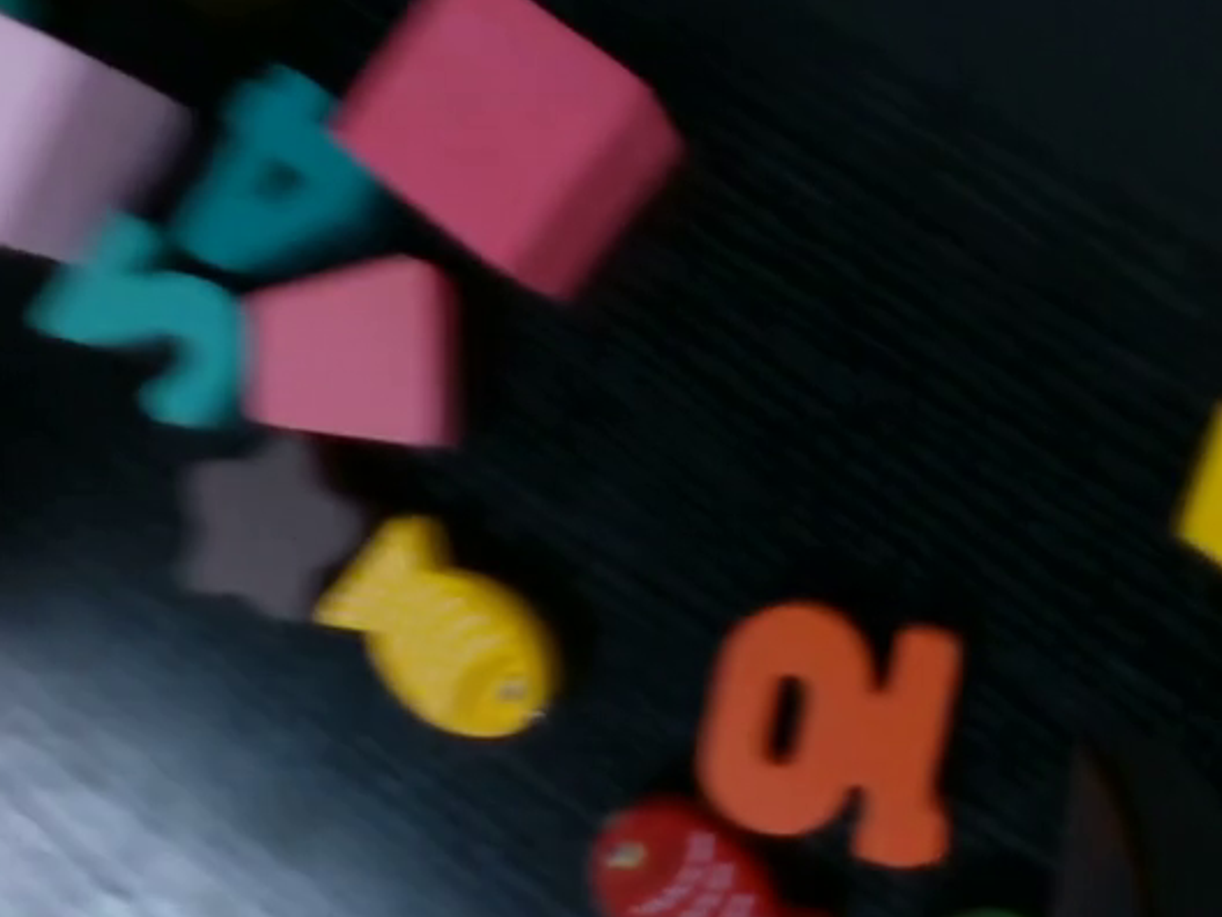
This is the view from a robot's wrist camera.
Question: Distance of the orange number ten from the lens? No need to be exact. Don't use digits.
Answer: twenty-five centimetres

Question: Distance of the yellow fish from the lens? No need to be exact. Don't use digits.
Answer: twenty-six centimetres

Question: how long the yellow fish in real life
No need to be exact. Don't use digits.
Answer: five centimetres

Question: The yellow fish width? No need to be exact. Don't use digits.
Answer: three centimetres

